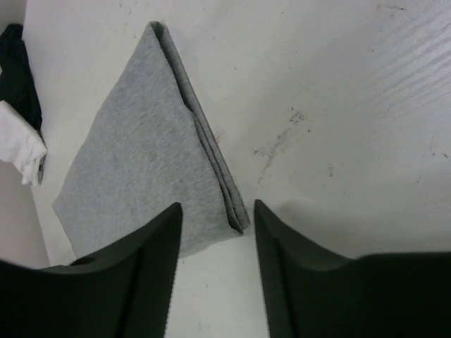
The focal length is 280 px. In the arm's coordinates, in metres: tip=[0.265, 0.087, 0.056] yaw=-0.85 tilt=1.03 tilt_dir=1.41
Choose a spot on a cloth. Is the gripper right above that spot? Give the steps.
Cloth: pixel (149, 155)
Going straight down, the gripper lands at: (264, 195)
Gap right in the image ≈ -0.120 m
Gap up in the image ≈ 0.019 m
Image right, in the arm's axes = (cos(yaw), sin(yaw)) = (cos(-0.85), sin(-0.85)) = (0.660, -0.751)
Image up, in the arm's axes = (-sin(yaw), cos(yaw)) = (0.751, 0.660)
Move = gap right * image right + gap up * image up = -0.120 * (0.660, -0.751) + 0.019 * (0.751, 0.660) = (-0.065, 0.103) m
Goal = tip + move = (0.265, 0.087) + (-0.065, 0.103) = (0.200, 0.190) m
Length of the move = sqrt((-0.065)^2 + 0.103^2) = 0.122 m
Lined up (within 0.02 m)? 0.122 >= 0.02, so no
